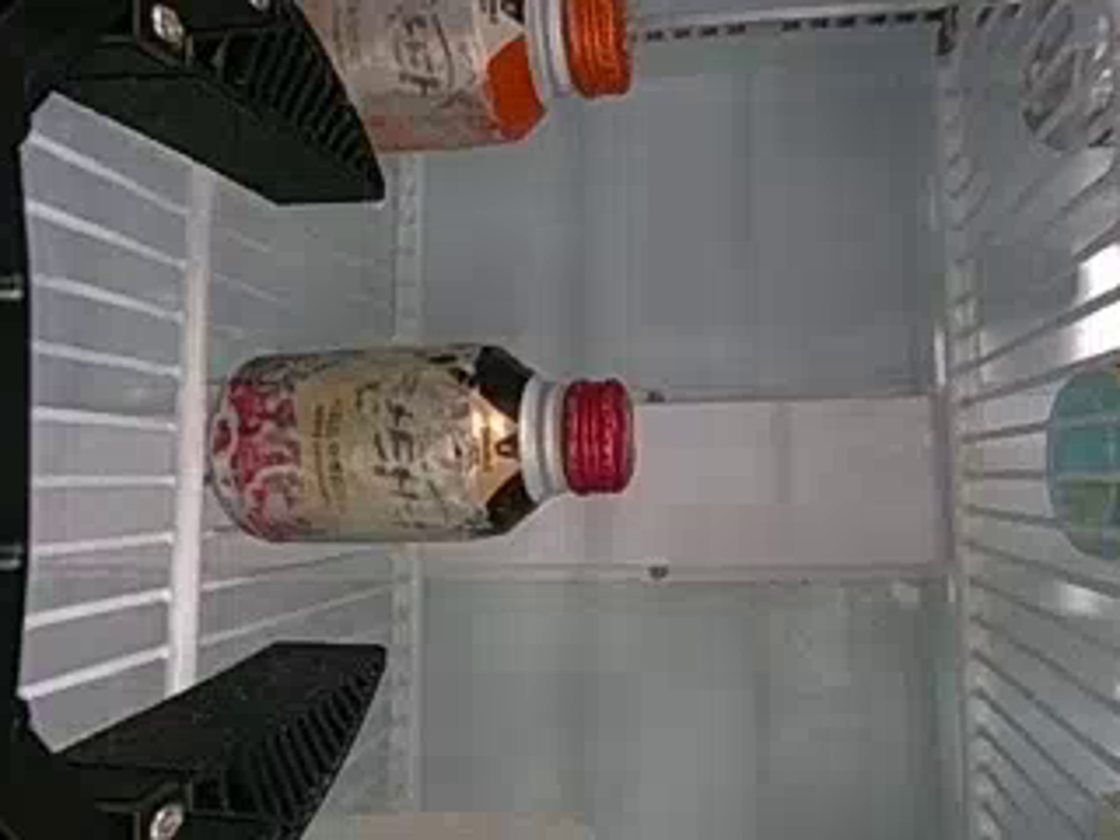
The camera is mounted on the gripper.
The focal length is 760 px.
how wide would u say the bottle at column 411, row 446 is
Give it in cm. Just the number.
5.9

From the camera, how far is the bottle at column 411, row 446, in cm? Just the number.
22.4

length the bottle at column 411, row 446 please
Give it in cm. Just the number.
12.9

